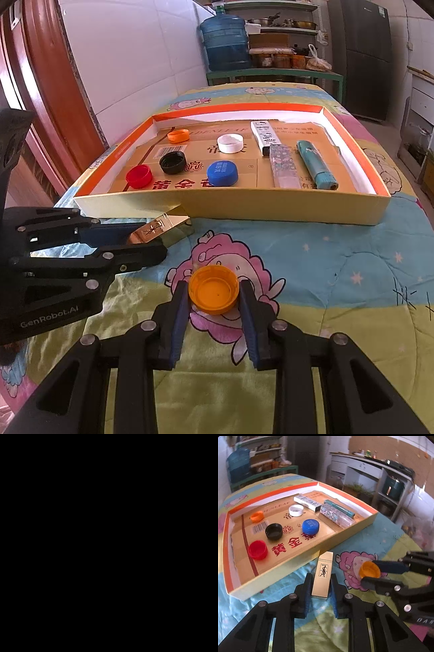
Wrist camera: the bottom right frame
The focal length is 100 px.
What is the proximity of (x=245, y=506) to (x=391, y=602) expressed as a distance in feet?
1.21

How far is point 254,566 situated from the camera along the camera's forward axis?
0.390ft

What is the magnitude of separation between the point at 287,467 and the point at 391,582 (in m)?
1.33

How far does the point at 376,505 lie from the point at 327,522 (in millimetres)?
1314

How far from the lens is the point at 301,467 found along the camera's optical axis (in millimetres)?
1730

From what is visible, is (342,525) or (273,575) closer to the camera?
(273,575)

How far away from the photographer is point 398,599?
0.238 feet

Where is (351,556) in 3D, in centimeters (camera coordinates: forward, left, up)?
(15.4, -4.0, -1.9)

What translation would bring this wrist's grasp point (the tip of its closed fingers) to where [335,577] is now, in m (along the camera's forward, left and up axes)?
(-0.018, -0.017, 0.005)

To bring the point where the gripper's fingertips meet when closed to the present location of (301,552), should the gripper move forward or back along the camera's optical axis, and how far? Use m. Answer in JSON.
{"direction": "back", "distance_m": 0.019}

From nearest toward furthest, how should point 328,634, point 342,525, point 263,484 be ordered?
point 328,634, point 342,525, point 263,484

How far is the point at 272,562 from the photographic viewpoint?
12.9cm

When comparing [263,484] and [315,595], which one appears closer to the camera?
[315,595]

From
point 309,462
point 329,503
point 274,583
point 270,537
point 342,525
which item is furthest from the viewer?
point 309,462

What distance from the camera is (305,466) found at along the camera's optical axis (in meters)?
1.77

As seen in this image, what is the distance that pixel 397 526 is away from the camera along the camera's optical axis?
0.815ft

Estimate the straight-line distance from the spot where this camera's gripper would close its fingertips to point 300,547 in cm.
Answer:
5.6

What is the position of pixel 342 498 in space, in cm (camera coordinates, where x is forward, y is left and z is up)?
(27.0, -4.8, 12.9)

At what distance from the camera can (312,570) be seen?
0.433ft

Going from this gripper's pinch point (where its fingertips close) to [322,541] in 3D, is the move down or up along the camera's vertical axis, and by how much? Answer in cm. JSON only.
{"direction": "up", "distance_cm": 4.5}

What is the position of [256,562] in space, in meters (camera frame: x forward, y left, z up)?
(0.124, 0.102, -0.025)

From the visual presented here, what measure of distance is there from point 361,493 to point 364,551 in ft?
4.32

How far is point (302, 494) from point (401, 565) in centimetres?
31.4

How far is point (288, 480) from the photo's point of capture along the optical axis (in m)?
0.44

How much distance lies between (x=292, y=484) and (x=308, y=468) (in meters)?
2.10

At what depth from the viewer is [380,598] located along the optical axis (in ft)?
0.37

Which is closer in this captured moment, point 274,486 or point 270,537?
point 270,537
